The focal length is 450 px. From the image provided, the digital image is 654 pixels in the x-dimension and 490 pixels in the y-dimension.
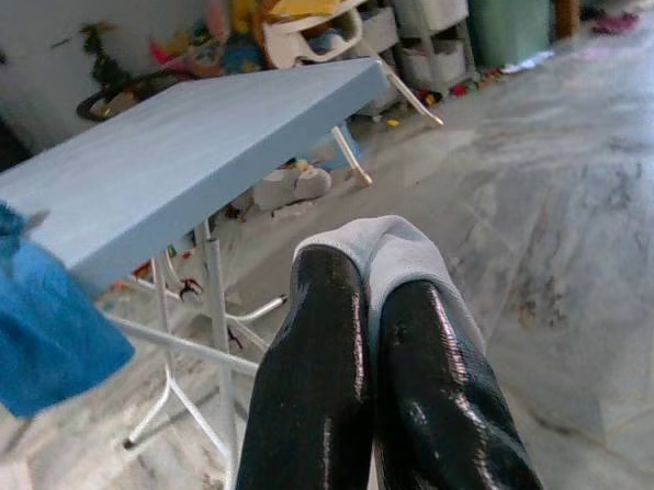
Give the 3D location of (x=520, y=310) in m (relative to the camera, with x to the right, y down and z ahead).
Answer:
(0.470, 0.160, 1.075)

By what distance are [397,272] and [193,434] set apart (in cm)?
122.9

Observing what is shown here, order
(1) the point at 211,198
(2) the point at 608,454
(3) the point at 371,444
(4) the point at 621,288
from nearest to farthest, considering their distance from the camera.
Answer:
(3) the point at 371,444 < (1) the point at 211,198 < (2) the point at 608,454 < (4) the point at 621,288

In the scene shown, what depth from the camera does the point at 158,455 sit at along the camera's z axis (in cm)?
113.8

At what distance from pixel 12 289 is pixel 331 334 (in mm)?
438

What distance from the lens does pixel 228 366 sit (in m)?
0.801

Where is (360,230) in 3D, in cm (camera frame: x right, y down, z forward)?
(0.7, -0.3, 9.6)

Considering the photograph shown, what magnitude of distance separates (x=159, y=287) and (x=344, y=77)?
0.655m

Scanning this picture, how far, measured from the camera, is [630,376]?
2.851ft

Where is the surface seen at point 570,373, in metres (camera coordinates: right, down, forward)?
(0.501, 0.265, 0.913)

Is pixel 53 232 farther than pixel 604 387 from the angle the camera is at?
No

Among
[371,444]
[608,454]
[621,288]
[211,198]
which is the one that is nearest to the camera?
[371,444]

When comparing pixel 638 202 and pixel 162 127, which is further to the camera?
pixel 638 202

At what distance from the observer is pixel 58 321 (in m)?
0.390

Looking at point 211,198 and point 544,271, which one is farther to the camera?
point 544,271

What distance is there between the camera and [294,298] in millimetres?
74

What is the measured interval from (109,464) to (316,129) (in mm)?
1089

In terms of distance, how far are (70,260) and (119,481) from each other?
914mm

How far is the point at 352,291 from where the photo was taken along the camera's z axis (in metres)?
0.072

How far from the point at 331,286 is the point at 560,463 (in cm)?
92.9

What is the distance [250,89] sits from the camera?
0.787 metres

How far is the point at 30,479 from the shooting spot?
1236mm

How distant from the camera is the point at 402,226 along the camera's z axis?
104 millimetres
